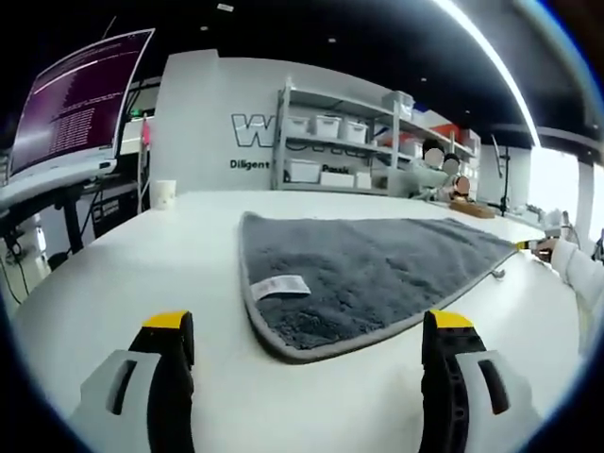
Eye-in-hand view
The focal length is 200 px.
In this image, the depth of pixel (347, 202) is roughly 82 cm.
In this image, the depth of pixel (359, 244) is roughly 31 cm.
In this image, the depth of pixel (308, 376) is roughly 10 cm.
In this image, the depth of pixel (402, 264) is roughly 24 cm.
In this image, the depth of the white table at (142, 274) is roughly 17 cm.
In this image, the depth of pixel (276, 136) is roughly 248 cm.
